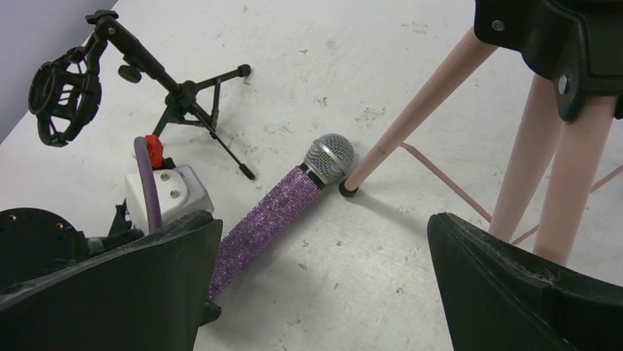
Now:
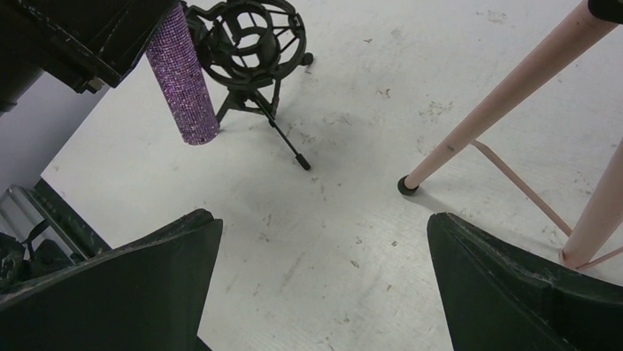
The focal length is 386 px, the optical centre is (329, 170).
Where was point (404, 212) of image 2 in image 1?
[346, 213]
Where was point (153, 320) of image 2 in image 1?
on the gripper
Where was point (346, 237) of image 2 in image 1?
[293, 241]
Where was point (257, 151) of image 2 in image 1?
[200, 163]
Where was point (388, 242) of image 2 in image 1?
[333, 243]
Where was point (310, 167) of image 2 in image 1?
[254, 177]
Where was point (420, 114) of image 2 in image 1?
[356, 120]
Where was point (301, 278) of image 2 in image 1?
[251, 285]
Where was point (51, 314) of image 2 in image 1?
on the gripper
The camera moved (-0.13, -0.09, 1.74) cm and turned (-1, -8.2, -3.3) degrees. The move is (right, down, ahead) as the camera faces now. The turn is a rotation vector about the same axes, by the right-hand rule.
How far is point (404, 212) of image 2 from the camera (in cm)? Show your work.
Same point in image 1: (346, 213)
Lens distortion: small
Corrected for the turn = (346, 213) rotated by (1, 8.2, 3.3) degrees = (400, 209)
Shift in x = 400 − 404 = -4 px, too small to triangulate
Depth by eye ≈ 39.5 cm
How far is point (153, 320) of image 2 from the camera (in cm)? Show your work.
Same point in image 1: it moves with the camera, so can't triangulate
Depth by eye ≈ 9.4 cm
